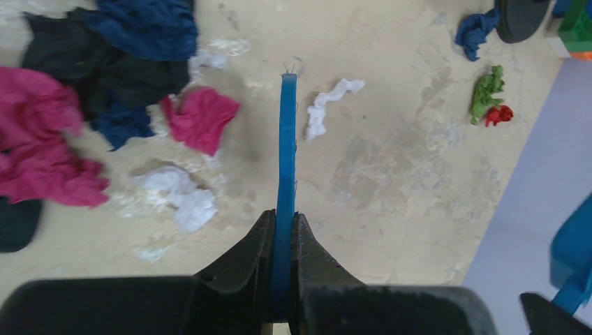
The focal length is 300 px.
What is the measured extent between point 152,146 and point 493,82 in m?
0.422

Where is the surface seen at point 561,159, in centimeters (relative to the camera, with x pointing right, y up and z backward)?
(43.9, 1.8, -49.9)

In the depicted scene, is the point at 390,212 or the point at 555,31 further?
the point at 555,31

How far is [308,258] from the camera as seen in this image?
0.292ft

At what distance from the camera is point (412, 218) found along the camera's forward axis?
0.426 meters

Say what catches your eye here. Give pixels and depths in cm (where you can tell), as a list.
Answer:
- red wad (500,115): 43.5 cm
- brush (286,139)
- green wad (488,90): 40.6 cm

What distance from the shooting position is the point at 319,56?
0.914ft

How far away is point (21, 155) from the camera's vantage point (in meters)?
0.176

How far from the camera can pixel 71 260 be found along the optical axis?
22.7 centimetres

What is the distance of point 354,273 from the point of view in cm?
40.0

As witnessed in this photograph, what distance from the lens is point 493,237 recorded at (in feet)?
1.817

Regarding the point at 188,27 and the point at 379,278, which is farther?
the point at 379,278

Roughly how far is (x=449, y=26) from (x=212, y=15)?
276mm

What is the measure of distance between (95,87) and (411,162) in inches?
13.45

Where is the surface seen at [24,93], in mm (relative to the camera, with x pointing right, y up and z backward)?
(-150, 41, -161)

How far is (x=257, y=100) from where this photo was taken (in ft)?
0.857

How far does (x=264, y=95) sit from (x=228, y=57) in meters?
0.043

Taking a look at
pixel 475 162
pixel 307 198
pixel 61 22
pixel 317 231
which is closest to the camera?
pixel 61 22
